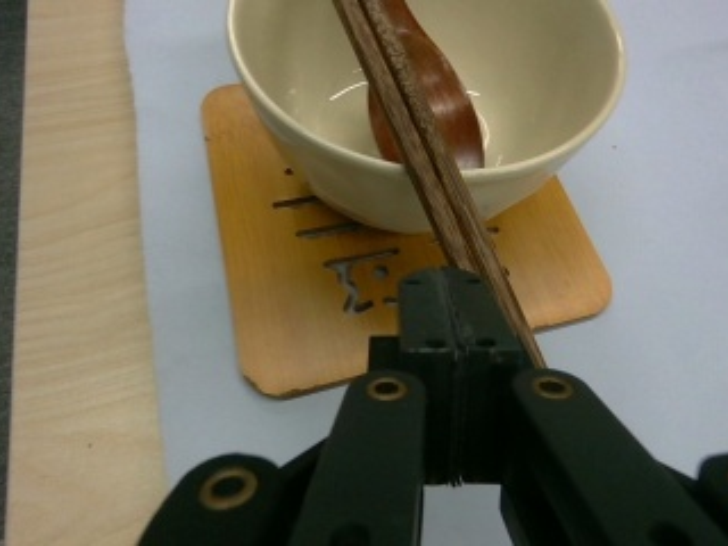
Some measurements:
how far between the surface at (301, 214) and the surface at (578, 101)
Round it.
~11 centimeters
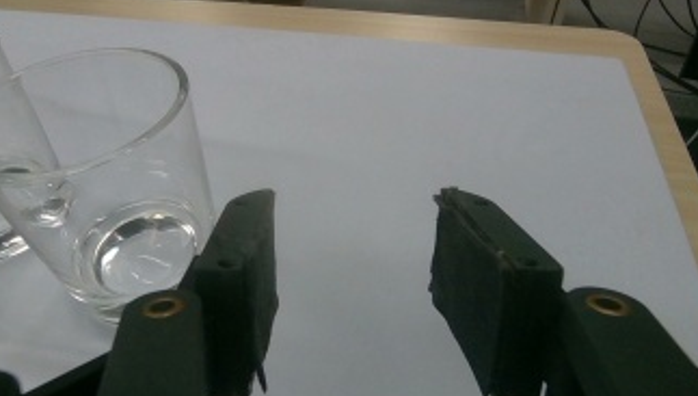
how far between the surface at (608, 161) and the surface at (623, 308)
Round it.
~21 centimeters
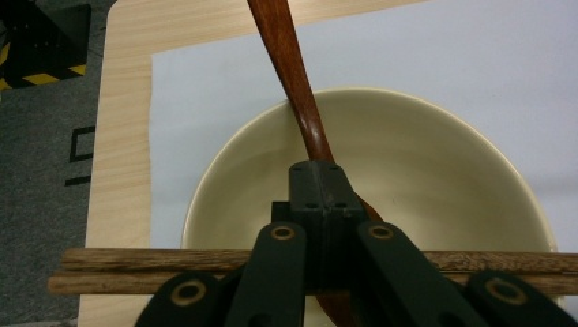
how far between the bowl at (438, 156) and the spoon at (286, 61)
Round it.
~7 centimeters
